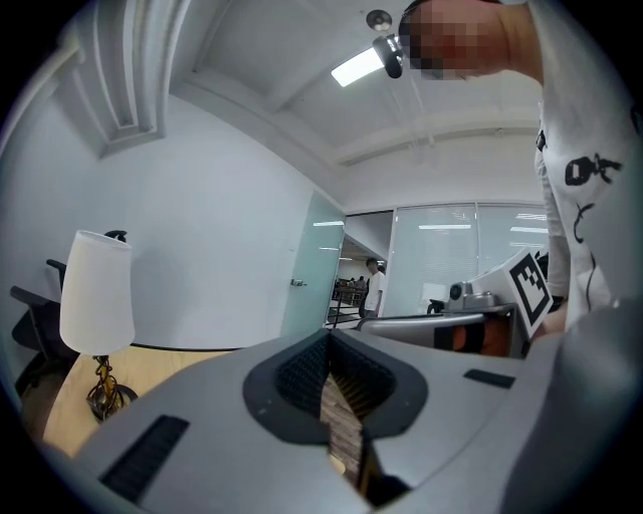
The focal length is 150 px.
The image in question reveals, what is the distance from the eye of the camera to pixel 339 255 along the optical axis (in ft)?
8.452

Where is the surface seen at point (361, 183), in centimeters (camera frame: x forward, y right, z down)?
(254.8, 67.3, -132.5)

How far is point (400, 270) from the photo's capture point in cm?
184.6

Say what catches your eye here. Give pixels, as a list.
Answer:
- person (377, 286)

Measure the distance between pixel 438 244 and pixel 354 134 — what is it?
7.001 feet

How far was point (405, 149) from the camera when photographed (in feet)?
6.786

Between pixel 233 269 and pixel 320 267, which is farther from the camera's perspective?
pixel 320 267

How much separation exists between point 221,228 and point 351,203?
2.086 metres

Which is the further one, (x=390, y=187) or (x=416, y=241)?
(x=390, y=187)

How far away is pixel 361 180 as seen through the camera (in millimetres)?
2562

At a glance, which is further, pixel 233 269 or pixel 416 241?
pixel 416 241

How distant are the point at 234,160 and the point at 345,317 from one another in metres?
3.753

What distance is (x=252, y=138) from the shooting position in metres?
1.417

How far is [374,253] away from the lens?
378.8 centimetres

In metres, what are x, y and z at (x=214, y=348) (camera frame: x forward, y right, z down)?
(1.255, -1.163, 0.989)

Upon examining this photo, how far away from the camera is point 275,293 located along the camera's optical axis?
5.870 ft

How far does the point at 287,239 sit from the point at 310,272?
0.599m

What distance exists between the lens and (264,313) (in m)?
1.688
